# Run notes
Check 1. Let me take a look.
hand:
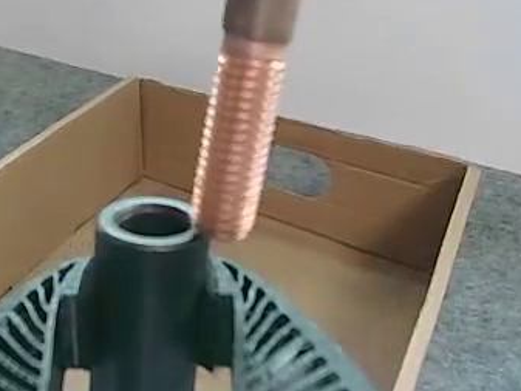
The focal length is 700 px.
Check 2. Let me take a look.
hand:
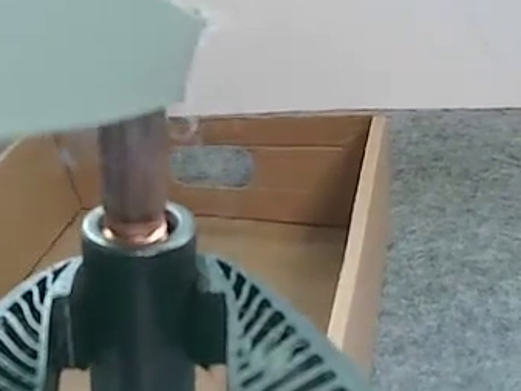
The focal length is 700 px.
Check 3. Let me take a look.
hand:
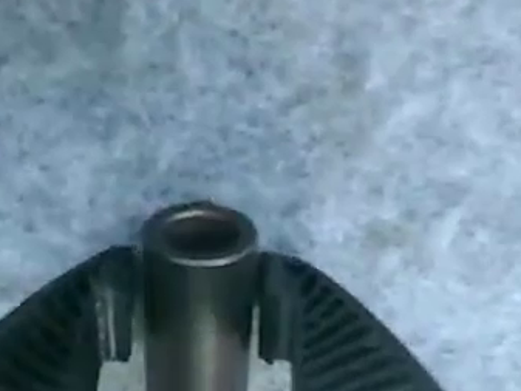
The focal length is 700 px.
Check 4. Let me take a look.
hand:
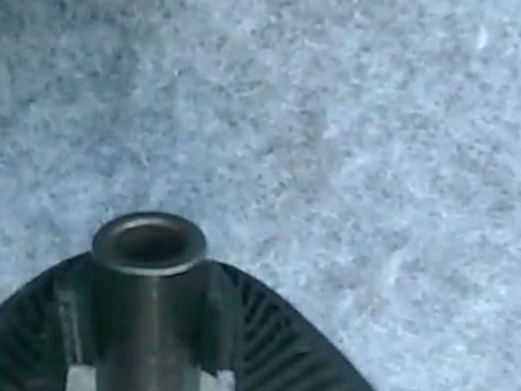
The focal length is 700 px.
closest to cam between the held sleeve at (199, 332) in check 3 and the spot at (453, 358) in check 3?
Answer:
held sleeve at (199, 332) in check 3
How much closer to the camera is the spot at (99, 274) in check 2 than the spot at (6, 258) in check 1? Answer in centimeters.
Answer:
19.4
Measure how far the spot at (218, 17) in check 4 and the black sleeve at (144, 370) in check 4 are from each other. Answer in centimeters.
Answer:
6.1
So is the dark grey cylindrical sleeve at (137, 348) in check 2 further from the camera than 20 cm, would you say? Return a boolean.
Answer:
False
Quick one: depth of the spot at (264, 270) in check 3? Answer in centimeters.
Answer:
11.4
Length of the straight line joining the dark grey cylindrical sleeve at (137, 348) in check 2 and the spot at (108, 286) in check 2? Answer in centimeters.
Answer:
1.1
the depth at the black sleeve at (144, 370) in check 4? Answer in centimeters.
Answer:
11.3
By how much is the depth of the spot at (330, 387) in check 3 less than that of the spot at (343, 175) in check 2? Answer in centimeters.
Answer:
23.3
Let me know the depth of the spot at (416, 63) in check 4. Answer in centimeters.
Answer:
12.7
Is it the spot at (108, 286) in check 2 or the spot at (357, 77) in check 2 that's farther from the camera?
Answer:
spot at (357, 77) in check 2
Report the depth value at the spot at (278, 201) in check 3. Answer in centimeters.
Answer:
11.3
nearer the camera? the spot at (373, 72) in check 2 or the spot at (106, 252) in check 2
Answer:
spot at (106, 252) in check 2
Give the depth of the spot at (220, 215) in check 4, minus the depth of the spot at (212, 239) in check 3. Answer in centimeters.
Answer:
2.2
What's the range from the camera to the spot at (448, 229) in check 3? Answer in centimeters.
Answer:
11.7
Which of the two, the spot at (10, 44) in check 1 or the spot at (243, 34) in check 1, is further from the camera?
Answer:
spot at (10, 44) in check 1
